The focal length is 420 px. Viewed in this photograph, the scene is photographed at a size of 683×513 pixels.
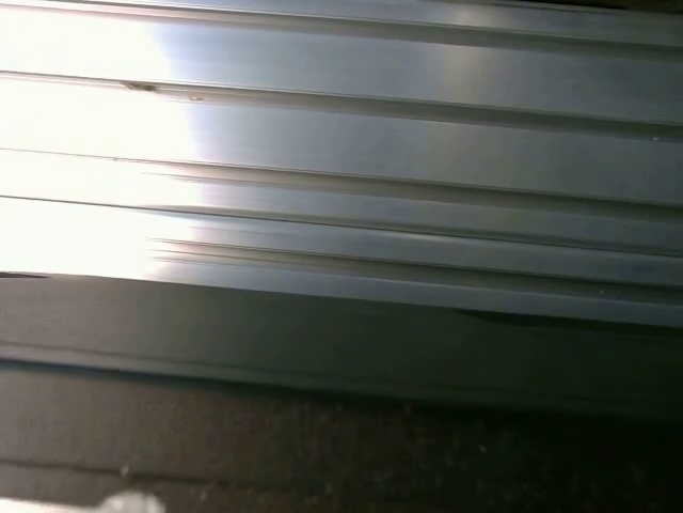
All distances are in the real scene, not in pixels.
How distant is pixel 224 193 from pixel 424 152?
4.23 inches

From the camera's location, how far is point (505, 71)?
20.5 centimetres

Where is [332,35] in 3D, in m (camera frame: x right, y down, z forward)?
(-0.005, -0.111, 0.206)

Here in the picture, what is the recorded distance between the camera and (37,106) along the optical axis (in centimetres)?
21.2

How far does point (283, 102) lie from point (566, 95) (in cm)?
13.9

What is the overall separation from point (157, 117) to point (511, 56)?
0.179 m

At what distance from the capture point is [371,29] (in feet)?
0.675

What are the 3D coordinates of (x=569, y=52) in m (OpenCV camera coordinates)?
(0.111, -0.102, 0.204)

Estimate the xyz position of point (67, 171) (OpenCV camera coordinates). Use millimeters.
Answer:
(-149, -49, 227)

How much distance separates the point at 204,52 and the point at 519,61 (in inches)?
6.11

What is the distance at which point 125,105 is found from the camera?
0.695 feet

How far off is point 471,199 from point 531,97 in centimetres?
5.6

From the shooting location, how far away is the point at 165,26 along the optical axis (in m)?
0.207

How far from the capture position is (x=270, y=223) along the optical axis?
23.7cm

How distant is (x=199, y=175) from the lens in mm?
222

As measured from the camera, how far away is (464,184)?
0.692ft

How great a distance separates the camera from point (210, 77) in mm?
208

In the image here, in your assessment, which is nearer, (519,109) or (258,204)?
(519,109)

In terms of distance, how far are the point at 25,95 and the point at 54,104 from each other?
0.050 feet

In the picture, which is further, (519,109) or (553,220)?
(553,220)

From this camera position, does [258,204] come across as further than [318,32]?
Yes
